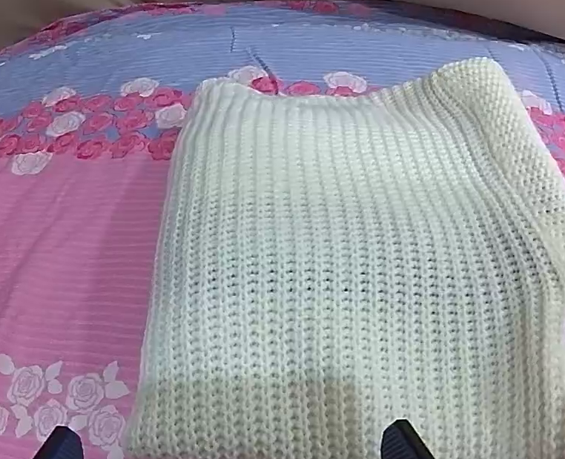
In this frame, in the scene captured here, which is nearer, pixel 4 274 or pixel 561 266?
pixel 561 266

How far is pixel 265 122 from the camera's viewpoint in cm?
25.7

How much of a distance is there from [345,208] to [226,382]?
0.094 m

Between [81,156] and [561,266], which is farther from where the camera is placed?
[81,156]

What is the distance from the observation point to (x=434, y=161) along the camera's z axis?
23.3 cm

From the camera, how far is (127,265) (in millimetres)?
269

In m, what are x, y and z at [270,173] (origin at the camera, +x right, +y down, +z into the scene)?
(-0.006, -0.027, 0.222)

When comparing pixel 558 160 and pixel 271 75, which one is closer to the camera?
pixel 558 160

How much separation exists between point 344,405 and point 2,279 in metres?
0.235

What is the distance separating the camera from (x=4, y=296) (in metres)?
0.250

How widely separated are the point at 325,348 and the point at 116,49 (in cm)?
44.2

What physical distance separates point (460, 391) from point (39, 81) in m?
0.492

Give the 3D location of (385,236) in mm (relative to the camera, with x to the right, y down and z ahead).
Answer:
(45, 2, 197)

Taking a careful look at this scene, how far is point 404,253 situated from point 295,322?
2.23 inches

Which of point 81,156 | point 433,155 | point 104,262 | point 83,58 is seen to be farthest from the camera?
point 83,58

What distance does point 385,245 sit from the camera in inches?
7.61

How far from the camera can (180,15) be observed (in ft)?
1.809

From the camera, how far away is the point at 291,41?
0.456 metres

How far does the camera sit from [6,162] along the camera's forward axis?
34.5 centimetres

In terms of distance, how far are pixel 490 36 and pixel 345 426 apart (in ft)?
1.721

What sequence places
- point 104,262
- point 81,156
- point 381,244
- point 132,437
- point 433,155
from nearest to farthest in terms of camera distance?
point 132,437 < point 381,244 < point 433,155 < point 104,262 < point 81,156

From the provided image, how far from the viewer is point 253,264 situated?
0.187 metres

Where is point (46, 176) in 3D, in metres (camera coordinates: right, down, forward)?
(-0.184, -0.047, 0.327)
